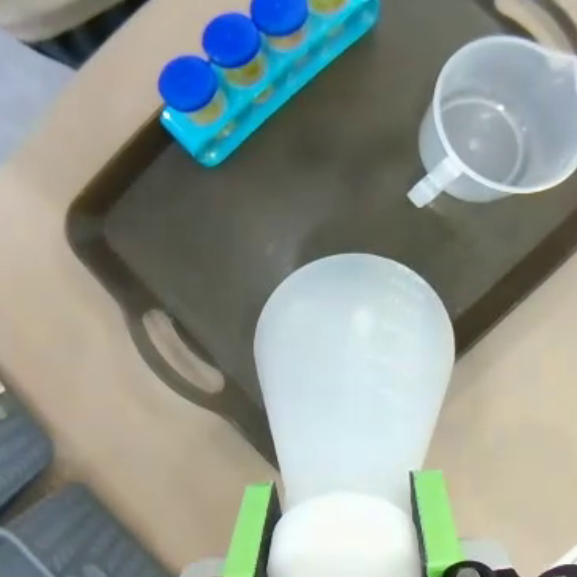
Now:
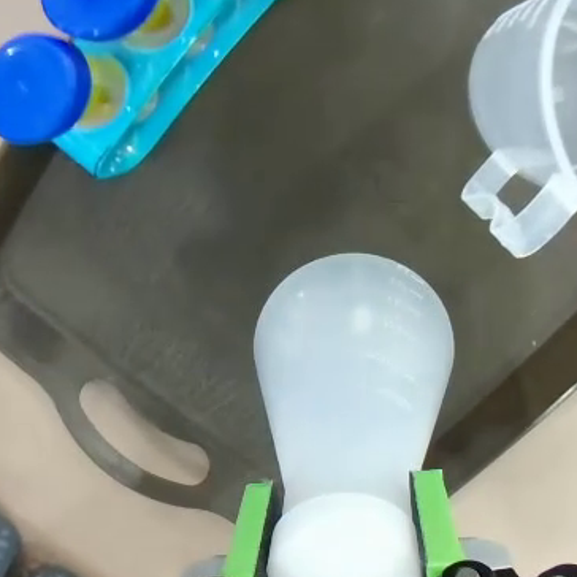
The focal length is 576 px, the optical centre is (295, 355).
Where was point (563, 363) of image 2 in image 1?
[480, 321]
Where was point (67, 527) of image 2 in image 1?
[97, 445]
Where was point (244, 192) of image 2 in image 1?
[278, 192]
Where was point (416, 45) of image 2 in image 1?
[391, 113]
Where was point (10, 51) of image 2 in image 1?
[182, 60]
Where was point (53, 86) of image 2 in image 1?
[201, 82]
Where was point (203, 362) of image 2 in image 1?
[233, 305]
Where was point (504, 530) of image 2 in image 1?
[444, 473]
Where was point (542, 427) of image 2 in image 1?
[471, 382]
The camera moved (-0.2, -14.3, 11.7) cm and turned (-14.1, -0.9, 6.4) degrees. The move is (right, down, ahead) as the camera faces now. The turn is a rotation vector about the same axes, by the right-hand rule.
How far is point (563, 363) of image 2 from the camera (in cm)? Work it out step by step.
Same point in image 1: (480, 321)
Lens distortion: too large to triangulate
Depth by eye ≈ 27.1 cm
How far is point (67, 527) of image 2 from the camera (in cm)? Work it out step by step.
Same point in image 1: (97, 445)
Lens distortion: too large to triangulate
Depth by eye ≈ 37.1 cm
